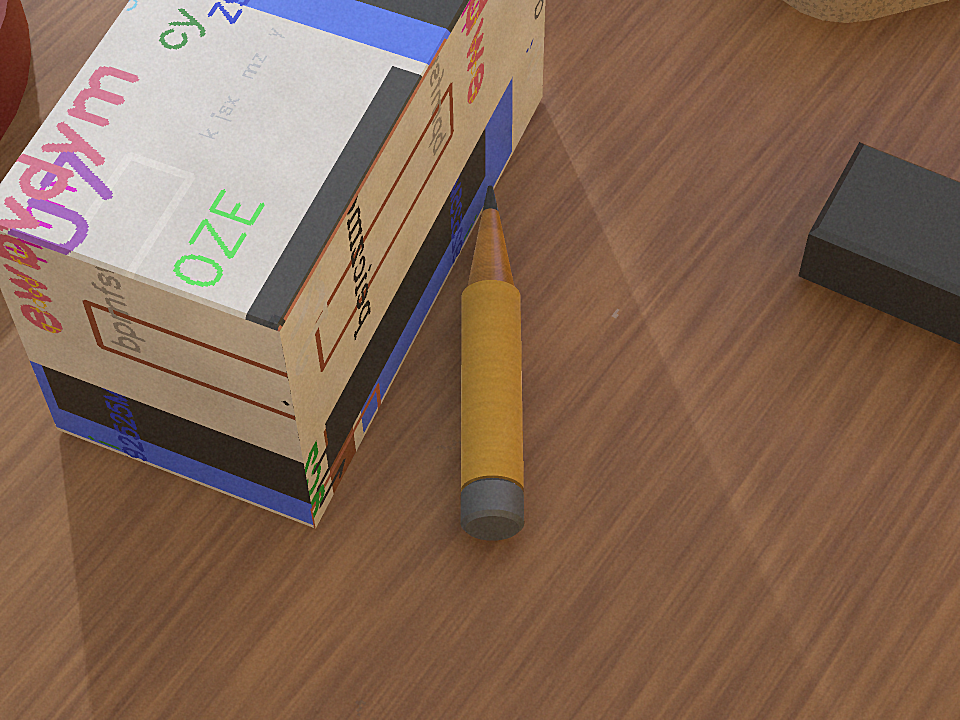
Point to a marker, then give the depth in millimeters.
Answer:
[491, 389], 388 millimeters

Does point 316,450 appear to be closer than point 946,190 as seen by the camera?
Yes

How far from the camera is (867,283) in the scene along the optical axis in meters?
0.407

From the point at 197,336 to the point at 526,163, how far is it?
12.7 cm

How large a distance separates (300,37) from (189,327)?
0.064m

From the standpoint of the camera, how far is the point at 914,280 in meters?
0.398

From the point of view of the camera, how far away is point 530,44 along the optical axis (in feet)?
1.375

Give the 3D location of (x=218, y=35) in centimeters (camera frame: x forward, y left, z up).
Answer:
(35.7, 5.1, 6.3)

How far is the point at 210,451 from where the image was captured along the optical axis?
0.374 metres

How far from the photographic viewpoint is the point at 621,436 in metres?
0.397

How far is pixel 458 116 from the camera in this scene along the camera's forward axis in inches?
15.06

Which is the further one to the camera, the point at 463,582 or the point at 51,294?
the point at 463,582

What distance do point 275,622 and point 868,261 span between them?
149mm

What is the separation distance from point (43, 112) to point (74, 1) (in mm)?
36

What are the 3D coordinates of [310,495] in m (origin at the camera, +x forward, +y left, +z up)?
(0.373, 0.034, -0.027)

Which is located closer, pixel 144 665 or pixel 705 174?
pixel 144 665

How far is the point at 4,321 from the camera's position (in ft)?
1.359

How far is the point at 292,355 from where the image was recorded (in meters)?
0.332
